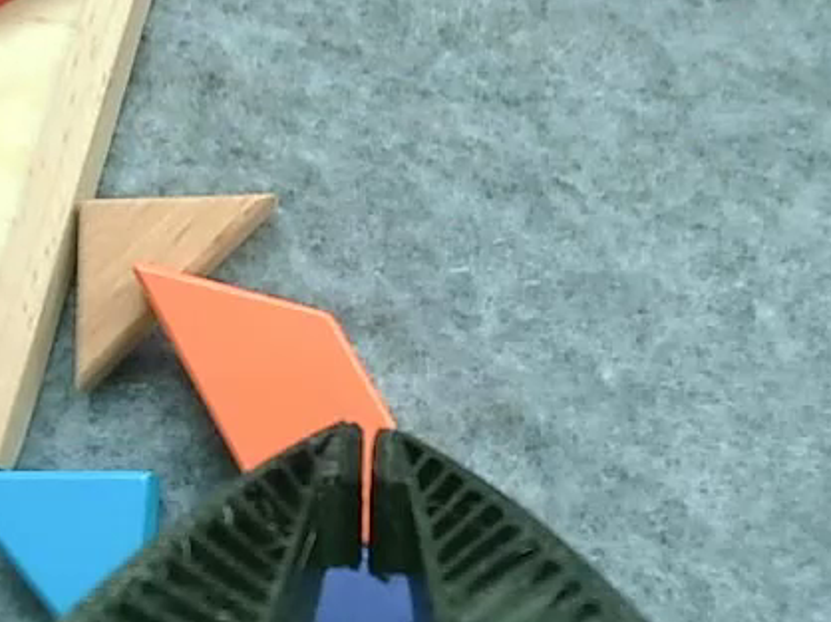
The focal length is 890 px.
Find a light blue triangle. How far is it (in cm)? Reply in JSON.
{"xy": [68, 527], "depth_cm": 14.3}
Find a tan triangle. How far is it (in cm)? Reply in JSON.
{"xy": [191, 233], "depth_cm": 16.2}
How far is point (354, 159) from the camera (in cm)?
17.9
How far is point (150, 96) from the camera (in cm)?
18.2
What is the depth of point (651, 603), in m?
0.152
